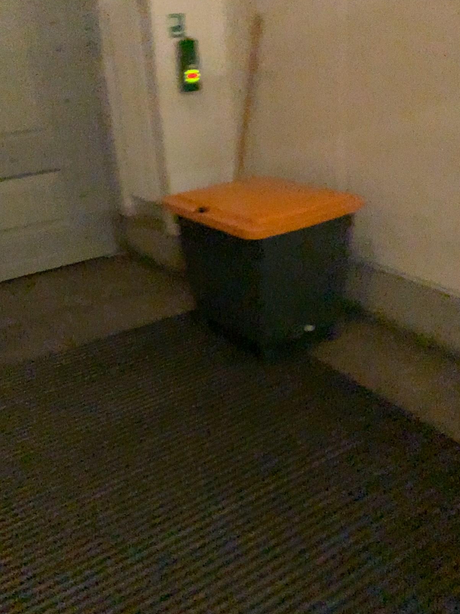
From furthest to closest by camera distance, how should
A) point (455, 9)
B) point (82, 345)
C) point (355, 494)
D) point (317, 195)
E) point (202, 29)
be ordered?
point (202, 29), point (82, 345), point (317, 195), point (455, 9), point (355, 494)

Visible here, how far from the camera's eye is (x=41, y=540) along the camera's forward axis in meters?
1.84

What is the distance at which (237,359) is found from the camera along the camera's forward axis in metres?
2.79

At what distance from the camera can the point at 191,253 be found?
3.14 metres

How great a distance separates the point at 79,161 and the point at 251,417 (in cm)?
238

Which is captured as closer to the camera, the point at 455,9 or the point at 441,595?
the point at 441,595

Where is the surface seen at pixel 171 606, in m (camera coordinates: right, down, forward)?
(-0.16, 0.79, 1.61)

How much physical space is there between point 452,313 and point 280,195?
3.02 feet

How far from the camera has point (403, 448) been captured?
215 cm

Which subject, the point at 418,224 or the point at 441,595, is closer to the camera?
the point at 441,595

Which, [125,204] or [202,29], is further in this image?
[125,204]

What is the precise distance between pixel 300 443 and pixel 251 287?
28.8 inches

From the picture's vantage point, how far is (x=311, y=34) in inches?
117

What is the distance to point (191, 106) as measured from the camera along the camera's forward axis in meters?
3.50

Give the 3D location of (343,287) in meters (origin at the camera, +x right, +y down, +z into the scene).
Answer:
(0.53, -0.09, 2.83)

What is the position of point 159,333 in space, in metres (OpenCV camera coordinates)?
(-0.36, 0.14, 3.09)

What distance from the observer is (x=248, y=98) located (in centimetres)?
361

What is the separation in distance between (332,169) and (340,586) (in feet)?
6.87

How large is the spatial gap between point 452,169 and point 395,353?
829 mm

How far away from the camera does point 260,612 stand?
5.17ft

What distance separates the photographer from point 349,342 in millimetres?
2857

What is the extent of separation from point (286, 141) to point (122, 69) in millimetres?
1259

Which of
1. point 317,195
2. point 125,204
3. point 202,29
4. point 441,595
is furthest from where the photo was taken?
point 125,204
